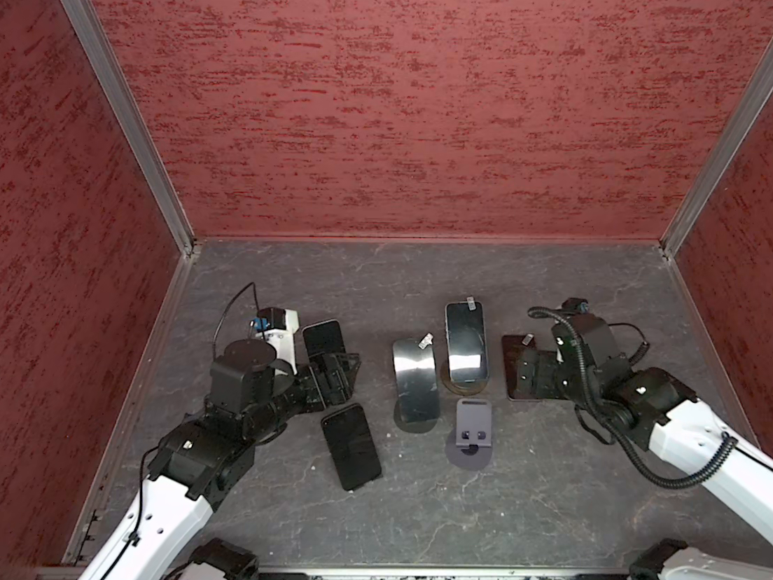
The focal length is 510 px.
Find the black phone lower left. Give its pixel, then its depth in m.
(350, 429), 0.817 m
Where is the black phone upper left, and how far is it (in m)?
(318, 339), 0.912 m
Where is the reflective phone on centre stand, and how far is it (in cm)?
(417, 409), 88.5 cm
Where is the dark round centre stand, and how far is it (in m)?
(418, 427), 0.924 m
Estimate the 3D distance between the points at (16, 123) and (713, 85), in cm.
117.6
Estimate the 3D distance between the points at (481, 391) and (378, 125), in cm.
56.3
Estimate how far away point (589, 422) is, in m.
0.951
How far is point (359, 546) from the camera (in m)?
0.811
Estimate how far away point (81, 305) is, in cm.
87.3
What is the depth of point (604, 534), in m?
0.824
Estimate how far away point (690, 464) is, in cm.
51.4
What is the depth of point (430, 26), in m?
0.866
